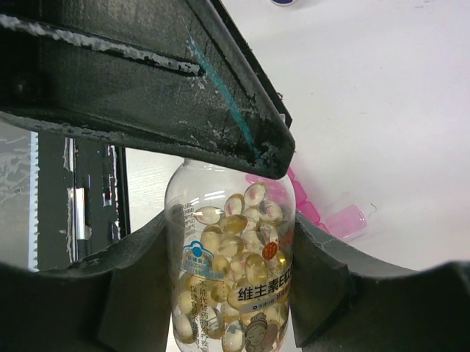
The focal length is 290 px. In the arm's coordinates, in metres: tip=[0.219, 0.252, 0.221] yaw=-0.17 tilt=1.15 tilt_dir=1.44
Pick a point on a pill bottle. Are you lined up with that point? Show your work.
Pill bottle: at (230, 218)
Where the gripper would land if lowered straight down: (231, 209)
Gap right in the picture ~ 0.005 m
Gap up in the picture ~ -0.012 m
Picture right, in the arm's axes = (cos(yaw), sin(yaw)) = (cos(-0.17), sin(-0.17)) = (0.986, -0.169)
Picture up, in the arm's axes = (-sin(yaw), cos(yaw)) = (0.169, 0.986)
Move = gap right * picture right + gap up * picture up = 0.005 * (0.986, -0.169) + (-0.012) * (0.169, 0.986) = (0.003, -0.013) m
Target = tip + move = (0.219, 0.252) + (0.003, -0.013) = (0.222, 0.239) m
Distance to move = sqrt(0.003**2 + (-0.013)**2) = 0.013 m
Lined up (within 0.02 m)? 0.013 < 0.02, so yes
